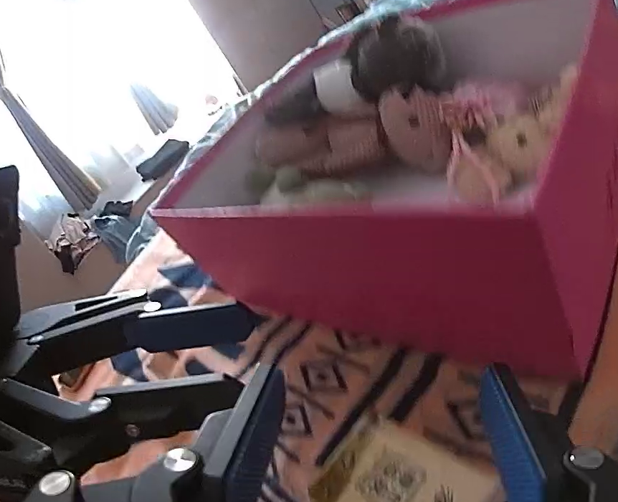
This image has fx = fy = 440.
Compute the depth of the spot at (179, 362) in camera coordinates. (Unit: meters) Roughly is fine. 0.35 meters
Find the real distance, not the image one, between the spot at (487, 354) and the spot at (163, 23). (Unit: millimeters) 2640 millimeters
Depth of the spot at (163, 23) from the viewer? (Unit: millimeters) 2231 millimeters
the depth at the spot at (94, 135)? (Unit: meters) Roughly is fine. 2.22 meters
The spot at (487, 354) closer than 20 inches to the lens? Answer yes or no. yes
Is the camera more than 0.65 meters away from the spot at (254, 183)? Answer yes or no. no
